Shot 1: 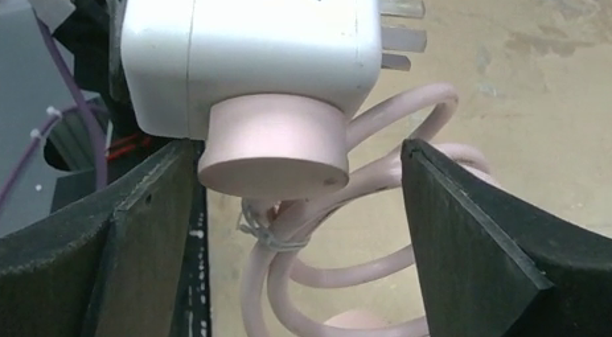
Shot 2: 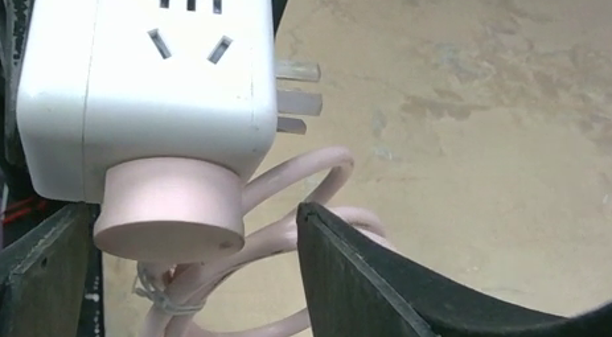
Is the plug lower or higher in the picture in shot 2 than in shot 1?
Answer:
lower
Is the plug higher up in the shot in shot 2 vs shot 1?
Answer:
no
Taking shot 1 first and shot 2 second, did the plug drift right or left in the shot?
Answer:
left
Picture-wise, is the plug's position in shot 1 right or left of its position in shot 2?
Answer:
right
